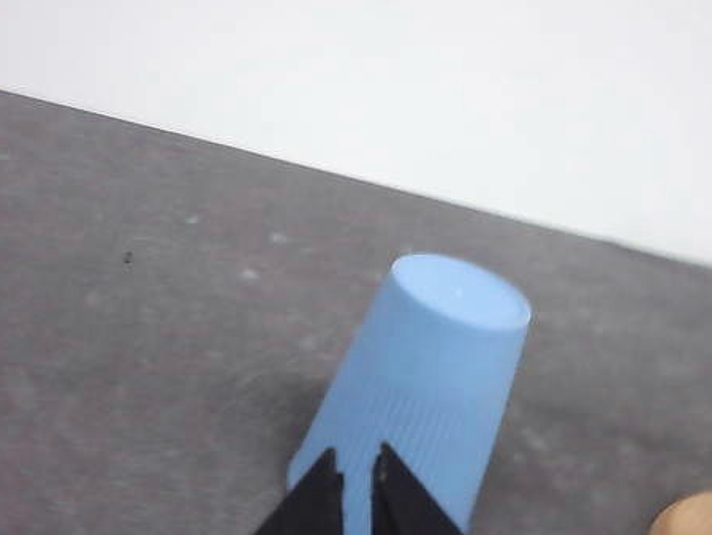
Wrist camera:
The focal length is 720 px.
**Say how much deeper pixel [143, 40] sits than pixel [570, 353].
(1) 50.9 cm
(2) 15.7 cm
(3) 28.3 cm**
(2) 15.7 cm

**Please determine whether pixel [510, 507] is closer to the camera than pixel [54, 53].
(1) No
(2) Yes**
(2) Yes

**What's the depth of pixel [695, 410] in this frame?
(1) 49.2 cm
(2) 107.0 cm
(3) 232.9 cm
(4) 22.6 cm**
(1) 49.2 cm

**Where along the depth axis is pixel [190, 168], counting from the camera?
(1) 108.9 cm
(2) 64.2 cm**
(2) 64.2 cm

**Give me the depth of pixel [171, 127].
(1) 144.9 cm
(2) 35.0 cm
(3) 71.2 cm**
(3) 71.2 cm

